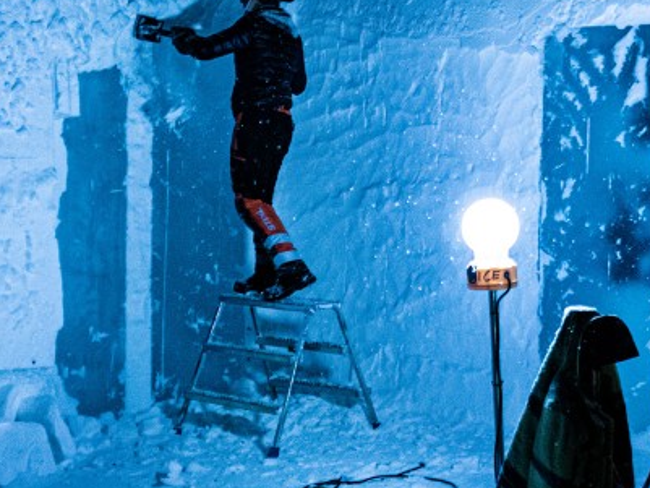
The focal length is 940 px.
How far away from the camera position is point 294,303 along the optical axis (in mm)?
5298

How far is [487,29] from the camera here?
5290 millimetres

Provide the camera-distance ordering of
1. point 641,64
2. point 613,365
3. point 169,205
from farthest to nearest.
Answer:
point 169,205 > point 641,64 > point 613,365

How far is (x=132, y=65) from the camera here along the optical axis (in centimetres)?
558

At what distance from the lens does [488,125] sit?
5302 millimetres

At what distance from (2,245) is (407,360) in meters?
2.41

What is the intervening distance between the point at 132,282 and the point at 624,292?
2885mm

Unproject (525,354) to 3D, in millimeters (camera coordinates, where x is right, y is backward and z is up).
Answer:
(1140, -5297, -620)

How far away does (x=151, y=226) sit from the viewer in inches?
230

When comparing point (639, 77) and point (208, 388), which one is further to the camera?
point (208, 388)

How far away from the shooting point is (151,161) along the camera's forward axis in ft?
19.0

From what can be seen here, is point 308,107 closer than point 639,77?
No

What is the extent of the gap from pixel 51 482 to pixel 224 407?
1.24 metres

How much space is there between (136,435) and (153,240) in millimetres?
1181

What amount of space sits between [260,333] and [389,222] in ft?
3.48

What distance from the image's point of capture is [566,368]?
10.7 ft

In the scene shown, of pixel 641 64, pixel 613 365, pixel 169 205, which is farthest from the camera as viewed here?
pixel 169 205

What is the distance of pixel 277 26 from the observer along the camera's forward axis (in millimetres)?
5027

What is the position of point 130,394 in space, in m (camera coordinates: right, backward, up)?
(-1.18, -5.79, -0.91)

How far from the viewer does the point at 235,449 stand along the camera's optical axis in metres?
5.23

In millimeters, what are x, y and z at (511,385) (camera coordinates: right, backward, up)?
(1068, -5358, -802)

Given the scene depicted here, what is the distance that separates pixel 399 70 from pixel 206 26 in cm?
125
